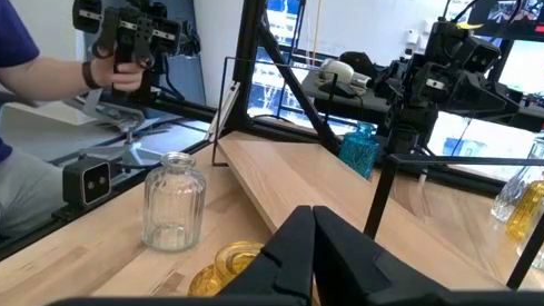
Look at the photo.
**Question:** what is distance of the spot at pixel (277, 284) to the camera
Reply in plain English.
**Answer:** The camera is 0.2 feet from the spot at pixel (277, 284).

**Question:** Could you tell me how far apart the spot at pixel (277, 284) and the spot at pixel (359, 84) really are? Reply in plain English.
**Answer:** The distance is about 4.2 feet.

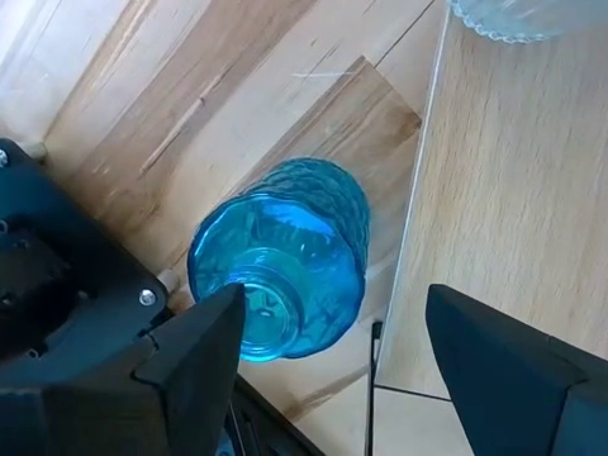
**Question:** what is distance of the blue vase at (281, 274) to the camera
Reply in plain English.
**Answer:** The camera is 0.4 feet from the blue vase at (281, 274).

**Question:** Could you tell me how far apart the blue vase at (281, 274) and the spot at pixel (56, 411) really are? Reply in plain English.
**Answer:** The distance is about 0.3 feet.

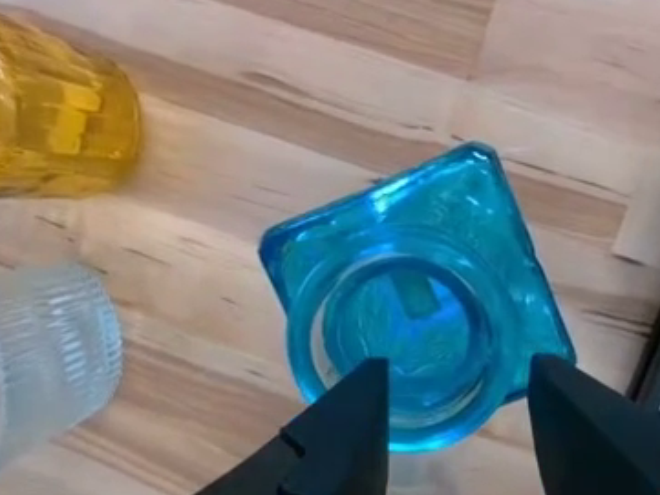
**Question:** what is distance of the square teal vase at (421, 298) to the camera
Reply in plain English.
**Answer:** The camera is 0.4 feet from the square teal vase at (421, 298).

**Question:** Could you tell me how far apart the square teal vase at (421, 298) and the spot at pixel (216, 229) really are? Reply in plain English.
**Answer:** The distance is about 0.5 feet.

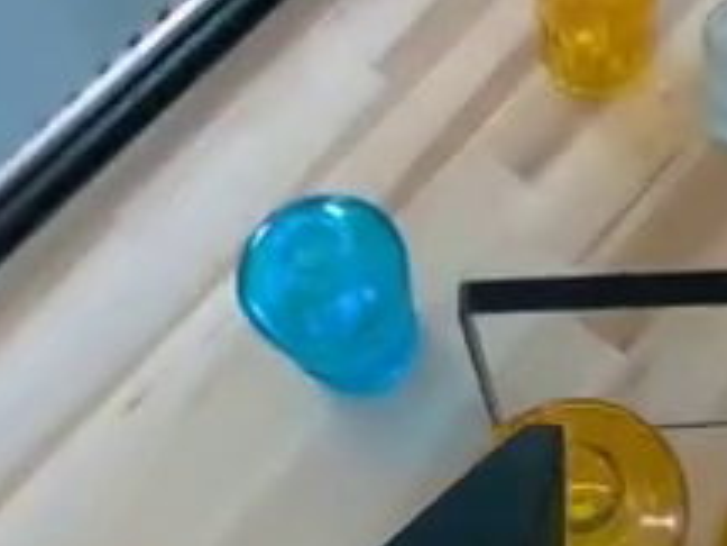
**Question:** what is distance of the spot at pixel (681, 79) to the camera
Reply in plain English.
**Answer:** The camera is 1.8 feet from the spot at pixel (681, 79).

**Question:** Could you tell me how far apart the spot at pixel (307, 55) and the spot at pixel (45, 112) really are? Reply in plain English.
**Answer:** The distance is about 4.1 feet.

